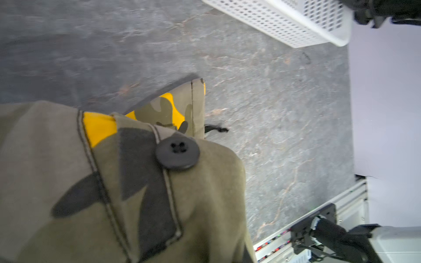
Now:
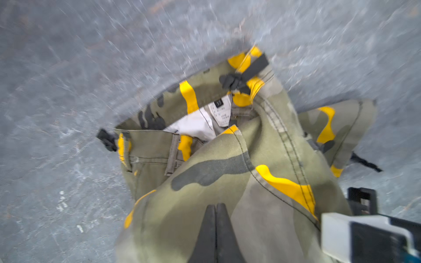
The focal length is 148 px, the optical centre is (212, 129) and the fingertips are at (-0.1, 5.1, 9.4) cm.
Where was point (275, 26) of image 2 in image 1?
[210, 35]
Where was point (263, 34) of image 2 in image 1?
[200, 36]
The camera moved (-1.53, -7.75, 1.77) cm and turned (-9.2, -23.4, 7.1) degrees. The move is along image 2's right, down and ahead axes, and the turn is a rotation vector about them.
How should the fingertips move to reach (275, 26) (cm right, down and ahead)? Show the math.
Match in image 1: (210, 35)
Lens distortion: small
Without the rotation = (210, 35) rotated by (9.2, 23.4, -7.1) degrees = (261, -14)
Parallax in y = -14 − 26 = -40 px
Pixels from centre = -14 − 129 = -143 px
Depth = (focal length × move down − pixels from centre × move ahead) ÷ parallax = (148 × (-7.75) − (-143) × 1.77) ÷ (-40) = (-1147 − (-253.11)) ÷ (-40) = -893.89 ÷ (-40) = 22.3 cm
Right of the camera ≈ 9.6 cm
Down from the camera ≈ -14.4 cm
Offset = (right, down, depth) − fingertips = (9.6, -14.4, 22.3) − (-0.1, 5.1, 9.4) = (9.7, -19.5, 12.9) cm
If I closed now, would that point be between the fingertips? no
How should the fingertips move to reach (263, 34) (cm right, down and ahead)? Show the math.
Match in image 1: (200, 36)
Lens distortion: small
Without the rotation = (200, 36) rotated by (9.2, 23.4, -7.1) degrees = (249, -7)
Parallax in y = -7 − 34 = -41 px
Pixels from centre = -7 − 129 = -136 px
Depth = (focal length × move down − pixels from centre × move ahead) ÷ parallax = (148 × (-7.75) − (-136) × 1.77) ÷ (-41) = (-1147 − (-240.72)) ÷ (-41) = -906.28 ÷ (-41) = 22.1 cm
Right of the camera ≈ 7.6 cm
Down from the camera ≈ -13.2 cm
Offset = (right, down, depth) − fingertips = (7.6, -13.2, 22.1) − (-0.1, 5.1, 9.4) = (7.7, -18.3, 12.7) cm
If I closed now, would that point be between the fingertips? no
